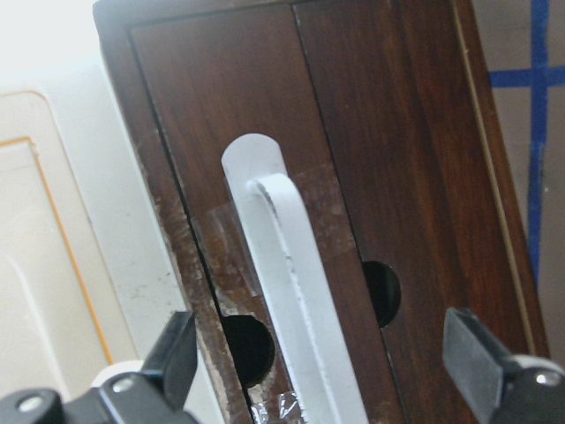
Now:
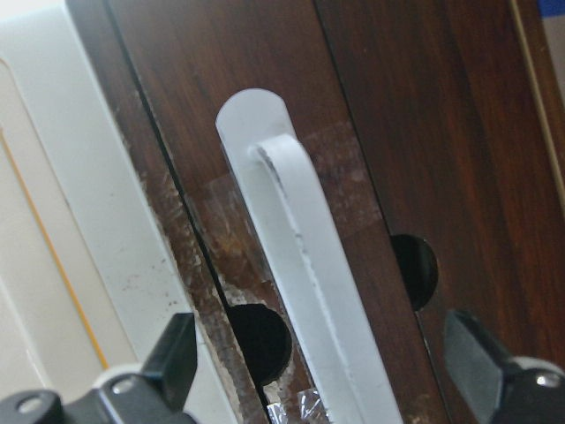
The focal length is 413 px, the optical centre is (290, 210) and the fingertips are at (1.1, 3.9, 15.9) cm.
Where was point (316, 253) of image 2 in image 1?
[302, 273]
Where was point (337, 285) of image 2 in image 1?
[318, 301]
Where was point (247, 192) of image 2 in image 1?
[244, 218]
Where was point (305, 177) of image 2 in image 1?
[296, 209]
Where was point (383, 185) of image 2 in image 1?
[357, 218]
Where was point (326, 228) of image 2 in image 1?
[311, 252]
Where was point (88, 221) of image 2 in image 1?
[106, 236]
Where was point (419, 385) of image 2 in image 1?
[382, 393]
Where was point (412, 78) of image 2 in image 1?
[385, 131]
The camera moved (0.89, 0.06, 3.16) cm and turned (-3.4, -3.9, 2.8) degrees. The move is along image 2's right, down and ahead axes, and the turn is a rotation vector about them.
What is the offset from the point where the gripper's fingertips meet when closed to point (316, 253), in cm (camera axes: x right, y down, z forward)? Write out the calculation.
In image 1: (302, 273)
Lens distortion: small
Corrected for the turn = (302, 273) rotated by (3.4, 3.9, -2.8) degrees = (333, 247)
Shift in x = 333 − 316 = 17 px
Pixels from centre = 333 − 290 = 43 px
Depth = (focal length × move right − pixels from centre × move ahead) / shift = (413 × 0.89 − 43 × 3.16) / 17 = (367.57 − 135.88) / 17 = 231.69 / 17 = 13.6 cm
Right of the camera = (x − centre x) × depth / focal length = (316 − 290) × 13.6 / 413 = 0.9 cm
Down from the camera = (y − centre y) × depth / focal length = (253 − 210) × 13.6 / 413 = 1.4 cm
From the fingertips = (right, down, depth) − fingertips = (0.9, 1.4, 13.6) − (1.1, 3.9, 15.9) = (-0.2, -2.5, -2.3) cm
Between the fingers? no
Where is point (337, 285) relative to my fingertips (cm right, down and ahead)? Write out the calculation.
In image 1: (318, 301)
Lens distortion: small
Corrected for the turn = (318, 301) rotated by (3.4, 3.9, -2.8) degrees = (350, 274)
Shift in x = 350 − 337 = 13 px
Pixels from centre = 350 − 290 = 60 px
Depth = (focal length × move right − pixels from centre × move ahead) / shift = (413 × 0.89 − 60 × 3.16) / 13 = (367.57 − 189.6) / 13 = 177.97 / 13 = 13.7 cm
Right of the camera = (x − centre x) × depth / focal length = (337 − 290) × 13.7 / 413 = 1.6 cm
Down from the camera = (y − centre y) × depth / focal length = (285 − 210) × 13.7 / 413 = 2.5 cm
From the fingertips = (right, down, depth) − fingertips = (1.6, 2.5, 13.7) − (1.1, 3.9, 15.9) = (0.5, -1.4, -2.2) cm
Between the fingers? maybe
